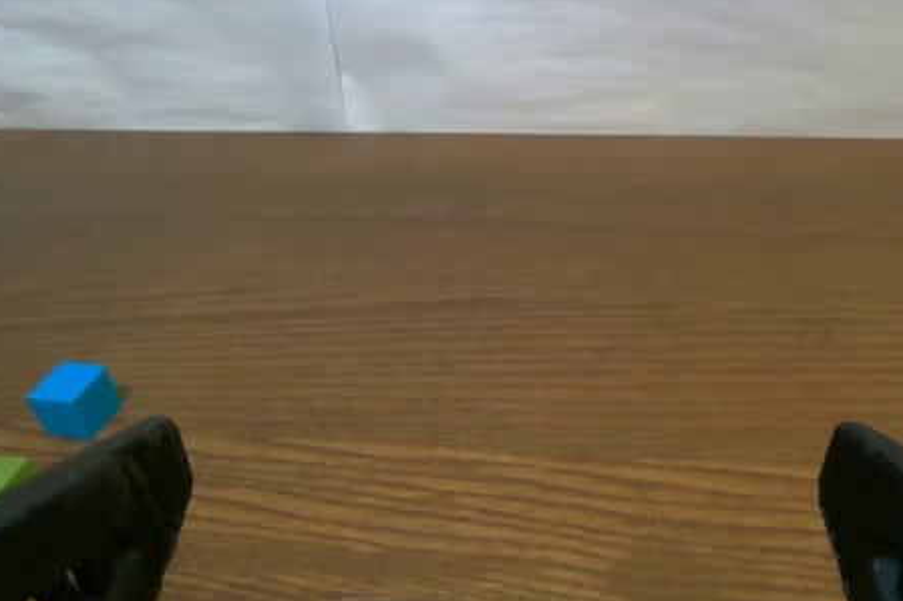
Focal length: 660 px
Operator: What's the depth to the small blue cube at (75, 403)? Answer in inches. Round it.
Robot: 13 in
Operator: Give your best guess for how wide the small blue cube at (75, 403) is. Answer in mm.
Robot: 41 mm
